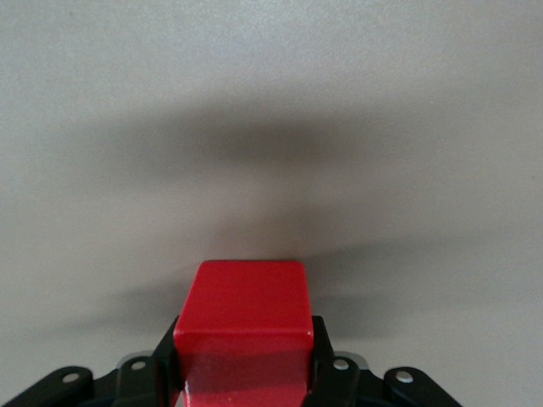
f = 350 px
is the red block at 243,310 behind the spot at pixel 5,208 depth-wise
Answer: No
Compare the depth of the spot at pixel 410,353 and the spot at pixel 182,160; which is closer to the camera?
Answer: spot at pixel 182,160
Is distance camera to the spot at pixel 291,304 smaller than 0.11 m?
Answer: No
